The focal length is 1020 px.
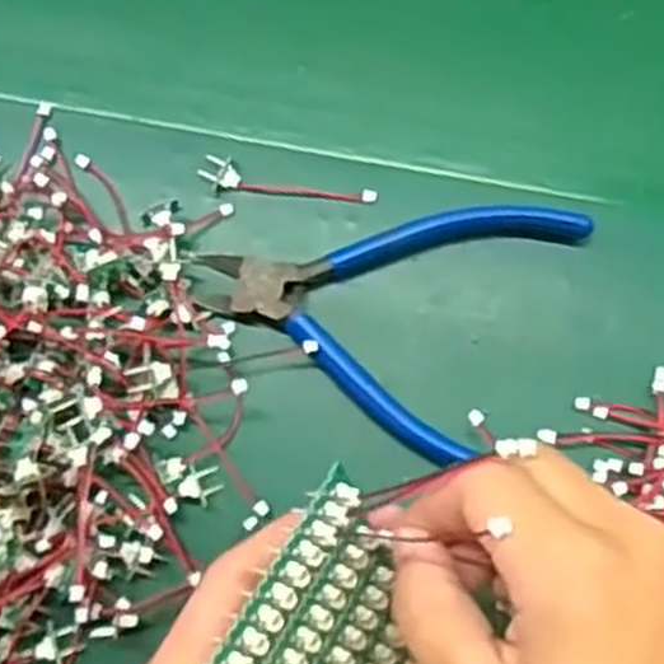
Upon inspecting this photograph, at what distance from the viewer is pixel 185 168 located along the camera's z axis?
0.41 m

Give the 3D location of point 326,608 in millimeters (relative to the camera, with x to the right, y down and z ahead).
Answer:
(-1, 78, 291)

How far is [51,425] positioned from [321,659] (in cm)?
13.3

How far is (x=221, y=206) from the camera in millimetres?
396

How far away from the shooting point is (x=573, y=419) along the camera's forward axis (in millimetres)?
368

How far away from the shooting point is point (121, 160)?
1.336 ft

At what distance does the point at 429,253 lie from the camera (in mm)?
391

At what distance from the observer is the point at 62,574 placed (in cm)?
35.6

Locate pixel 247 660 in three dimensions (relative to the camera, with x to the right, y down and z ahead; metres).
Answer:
(-0.021, 0.083, 0.261)

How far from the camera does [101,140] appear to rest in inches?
16.19

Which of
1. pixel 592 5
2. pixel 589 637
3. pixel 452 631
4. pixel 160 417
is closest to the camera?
pixel 589 637

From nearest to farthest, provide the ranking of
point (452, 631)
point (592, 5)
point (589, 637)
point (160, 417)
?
point (589, 637) → point (452, 631) → point (160, 417) → point (592, 5)

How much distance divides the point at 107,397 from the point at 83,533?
0.156 feet

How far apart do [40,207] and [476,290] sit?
0.17 m

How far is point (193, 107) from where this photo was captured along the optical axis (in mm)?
422

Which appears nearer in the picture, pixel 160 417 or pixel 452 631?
pixel 452 631

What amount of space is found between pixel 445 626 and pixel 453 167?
200mm

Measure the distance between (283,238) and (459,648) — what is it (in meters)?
0.18

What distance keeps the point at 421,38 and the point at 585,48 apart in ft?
0.22

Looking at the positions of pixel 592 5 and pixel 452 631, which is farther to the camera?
pixel 592 5

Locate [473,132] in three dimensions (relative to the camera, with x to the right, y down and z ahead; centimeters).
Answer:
(5.8, -8.2, 41.3)

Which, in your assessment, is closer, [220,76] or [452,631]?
[452,631]

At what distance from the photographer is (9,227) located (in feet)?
1.26
